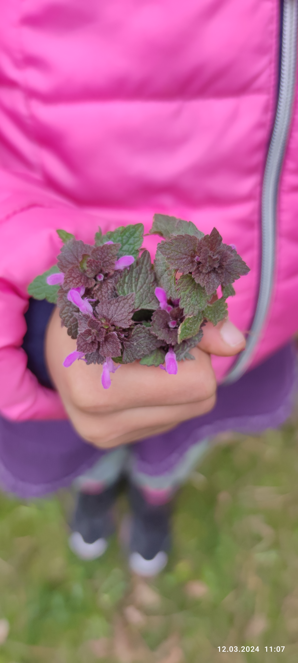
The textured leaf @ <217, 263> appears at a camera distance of 21.9 centimetres.
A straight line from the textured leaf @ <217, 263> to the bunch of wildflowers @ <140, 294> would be 3.2 centimetres long.
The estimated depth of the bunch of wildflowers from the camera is 22.9 centimetres.
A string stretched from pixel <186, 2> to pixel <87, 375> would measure 17.0 centimetres.
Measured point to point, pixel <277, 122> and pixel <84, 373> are 15.2 centimetres apart.
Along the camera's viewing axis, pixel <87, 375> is 25.5 centimetres out.
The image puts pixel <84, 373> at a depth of 25.7 centimetres.
